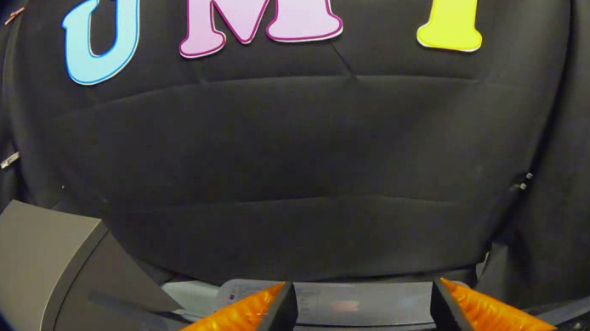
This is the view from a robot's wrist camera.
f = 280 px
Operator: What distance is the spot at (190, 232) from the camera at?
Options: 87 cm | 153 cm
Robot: 87 cm
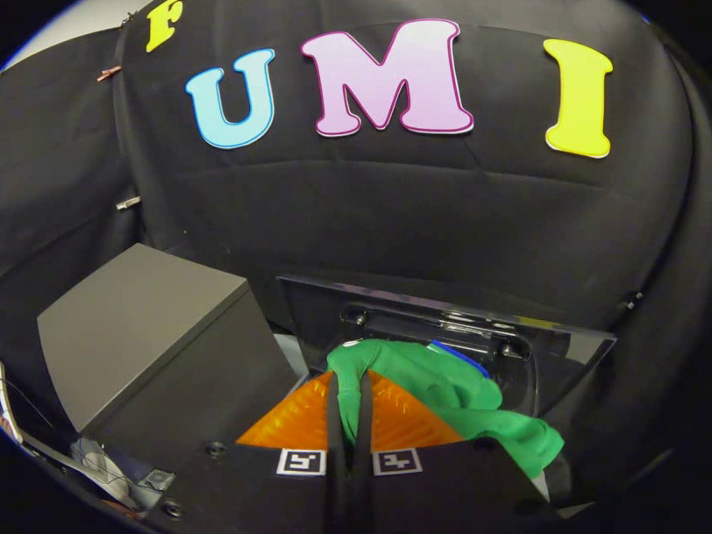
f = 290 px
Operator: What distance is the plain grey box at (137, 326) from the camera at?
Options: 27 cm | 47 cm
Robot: 27 cm
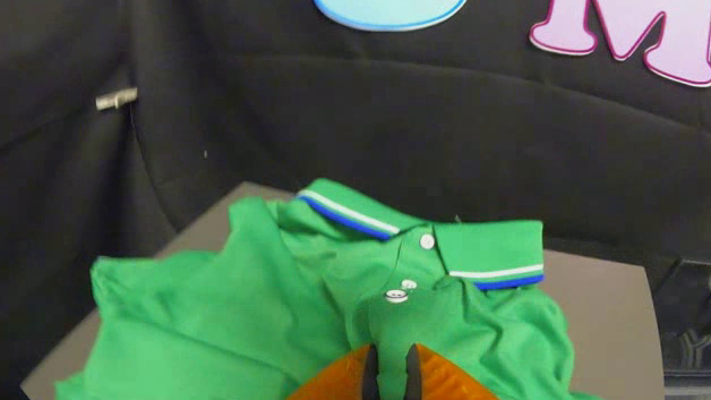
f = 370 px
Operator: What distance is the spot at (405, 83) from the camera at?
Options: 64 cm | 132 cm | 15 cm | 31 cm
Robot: 64 cm
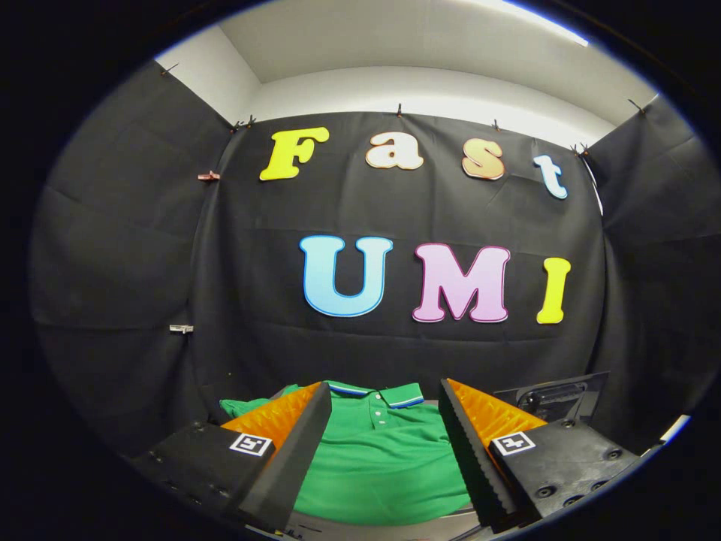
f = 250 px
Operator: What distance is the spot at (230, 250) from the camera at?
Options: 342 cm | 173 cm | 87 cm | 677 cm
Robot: 87 cm
